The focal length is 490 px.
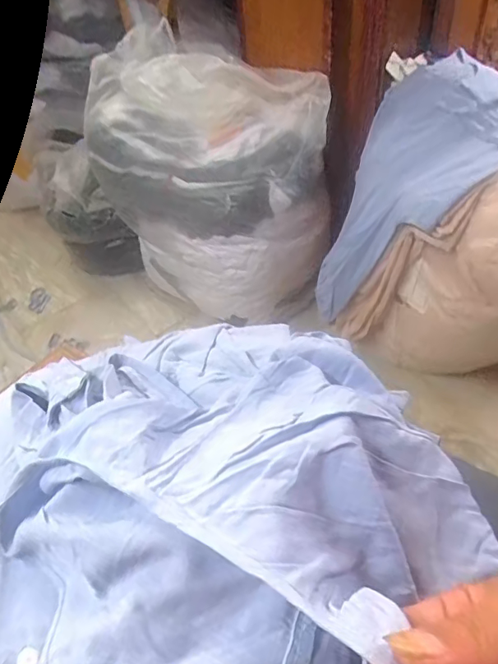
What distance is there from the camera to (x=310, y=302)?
134.0 centimetres

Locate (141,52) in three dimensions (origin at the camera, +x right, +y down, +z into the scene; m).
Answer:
(-0.239, -0.624, 1.099)

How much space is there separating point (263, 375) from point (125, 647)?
167mm

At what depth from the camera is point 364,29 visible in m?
0.965

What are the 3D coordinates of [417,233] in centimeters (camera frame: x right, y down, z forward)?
(32.3, -18.9, 94.7)

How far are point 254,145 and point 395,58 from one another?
1.119ft

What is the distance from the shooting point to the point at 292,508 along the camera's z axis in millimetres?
248

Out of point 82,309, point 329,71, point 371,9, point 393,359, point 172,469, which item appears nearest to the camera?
point 172,469

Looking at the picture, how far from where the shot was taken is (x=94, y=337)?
1404 mm

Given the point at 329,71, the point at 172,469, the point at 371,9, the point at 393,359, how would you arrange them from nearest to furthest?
the point at 172,469
the point at 371,9
the point at 329,71
the point at 393,359

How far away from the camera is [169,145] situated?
3.583 feet

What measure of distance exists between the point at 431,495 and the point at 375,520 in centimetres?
5.5

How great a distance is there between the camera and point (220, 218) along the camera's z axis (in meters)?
1.111

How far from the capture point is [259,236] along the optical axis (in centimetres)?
114.6

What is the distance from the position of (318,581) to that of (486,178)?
865mm

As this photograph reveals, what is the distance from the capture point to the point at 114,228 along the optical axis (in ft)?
4.678

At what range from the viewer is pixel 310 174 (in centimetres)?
111.8

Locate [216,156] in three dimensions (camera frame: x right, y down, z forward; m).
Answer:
(-0.070, -0.380, 1.066)

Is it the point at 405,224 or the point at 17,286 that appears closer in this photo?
the point at 405,224

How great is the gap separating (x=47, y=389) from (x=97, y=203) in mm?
1113

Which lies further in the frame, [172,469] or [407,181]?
[407,181]

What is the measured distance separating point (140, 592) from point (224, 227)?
37.83 inches
